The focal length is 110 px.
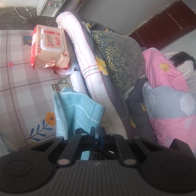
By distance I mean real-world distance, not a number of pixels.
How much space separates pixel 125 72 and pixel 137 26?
102.89 inches

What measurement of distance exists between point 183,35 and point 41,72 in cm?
270.2

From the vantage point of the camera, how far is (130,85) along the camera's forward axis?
18.31 inches

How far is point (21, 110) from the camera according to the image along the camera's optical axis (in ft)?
0.726

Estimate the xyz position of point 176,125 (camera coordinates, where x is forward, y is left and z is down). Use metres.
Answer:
(0.395, -0.346, 0.116)

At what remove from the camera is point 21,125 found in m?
0.208

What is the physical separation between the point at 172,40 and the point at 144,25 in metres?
0.747

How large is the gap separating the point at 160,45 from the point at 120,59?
2280 millimetres

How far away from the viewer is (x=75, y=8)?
1.211 metres

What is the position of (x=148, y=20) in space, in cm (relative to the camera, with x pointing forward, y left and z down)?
(200.7, -120.5, -187.1)

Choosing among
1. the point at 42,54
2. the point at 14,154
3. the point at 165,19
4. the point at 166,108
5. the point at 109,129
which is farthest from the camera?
the point at 165,19

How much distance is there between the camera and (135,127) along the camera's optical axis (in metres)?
0.420

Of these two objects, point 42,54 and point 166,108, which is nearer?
point 42,54

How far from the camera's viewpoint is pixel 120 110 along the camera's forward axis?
0.324m

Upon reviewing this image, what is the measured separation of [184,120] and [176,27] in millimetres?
2432

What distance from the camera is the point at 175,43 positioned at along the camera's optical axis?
1774 mm

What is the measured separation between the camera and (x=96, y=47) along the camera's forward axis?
35.2cm

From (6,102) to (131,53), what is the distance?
0.569 meters

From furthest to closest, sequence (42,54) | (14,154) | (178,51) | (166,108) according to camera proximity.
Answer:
(178,51) → (166,108) → (42,54) → (14,154)

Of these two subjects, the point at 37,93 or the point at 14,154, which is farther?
the point at 37,93

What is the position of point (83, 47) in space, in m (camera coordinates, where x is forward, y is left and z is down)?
(0.320, 0.044, -0.155)

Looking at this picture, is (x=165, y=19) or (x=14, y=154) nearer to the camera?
(x=14, y=154)

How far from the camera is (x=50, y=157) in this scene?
63 mm
